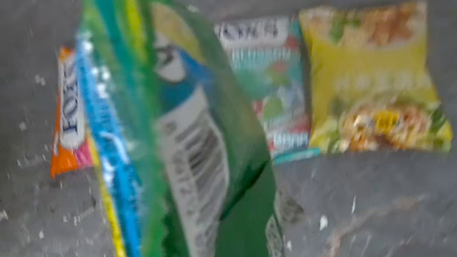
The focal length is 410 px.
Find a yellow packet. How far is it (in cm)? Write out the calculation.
Position in the image: (377, 108)
Endpoints: (370, 8), (381, 148)
Size in the image = √((381 - 370)² + (148 - 8)²) = 140 px
True size ≈ 13.4 cm
Distance = focal length · true size / size in the image = 410 · 13.4 / 140 = 39.2 cm
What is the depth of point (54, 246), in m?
0.397
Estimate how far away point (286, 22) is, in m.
0.427
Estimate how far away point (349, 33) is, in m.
0.398
